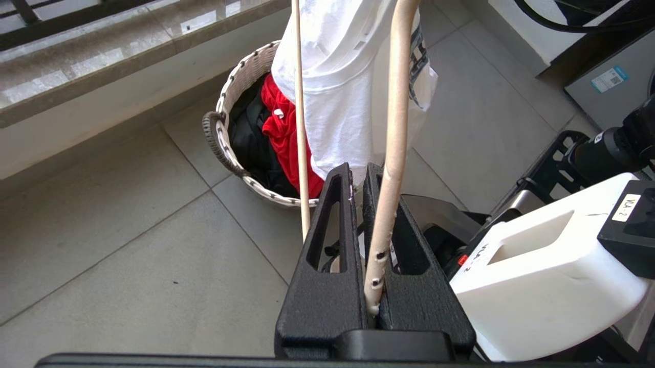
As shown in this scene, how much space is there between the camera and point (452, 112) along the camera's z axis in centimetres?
122.7

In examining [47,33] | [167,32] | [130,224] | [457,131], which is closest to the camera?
[47,33]

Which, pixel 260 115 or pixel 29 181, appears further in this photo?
pixel 29 181

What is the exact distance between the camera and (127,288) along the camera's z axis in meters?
0.783

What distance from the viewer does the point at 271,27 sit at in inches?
36.20

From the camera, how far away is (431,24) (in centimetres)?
135.5

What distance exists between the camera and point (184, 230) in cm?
85.9

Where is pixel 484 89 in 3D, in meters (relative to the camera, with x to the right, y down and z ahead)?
(0.624, -0.397, 1.308)

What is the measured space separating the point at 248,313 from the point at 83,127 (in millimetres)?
588

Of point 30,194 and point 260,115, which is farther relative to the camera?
point 30,194

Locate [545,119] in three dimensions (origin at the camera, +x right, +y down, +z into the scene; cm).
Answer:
(88.7, -28.4, 133.5)

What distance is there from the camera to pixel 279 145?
2.120 feet

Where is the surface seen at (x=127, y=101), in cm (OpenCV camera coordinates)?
(-48.1, -21.0, 79.2)

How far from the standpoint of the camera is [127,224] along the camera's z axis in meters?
0.828

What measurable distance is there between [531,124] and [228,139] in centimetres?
120.7

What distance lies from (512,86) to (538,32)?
0.230 metres

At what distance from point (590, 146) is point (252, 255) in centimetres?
78.8

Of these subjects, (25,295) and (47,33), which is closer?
(47,33)

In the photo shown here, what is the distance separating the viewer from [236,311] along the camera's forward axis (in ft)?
2.717

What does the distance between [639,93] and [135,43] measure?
1.611 metres

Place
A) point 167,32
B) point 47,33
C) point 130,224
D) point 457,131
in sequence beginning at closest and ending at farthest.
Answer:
point 47,33 < point 167,32 < point 130,224 < point 457,131

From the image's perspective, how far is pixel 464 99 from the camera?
1.264 meters

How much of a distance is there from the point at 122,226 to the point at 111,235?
0.031 m
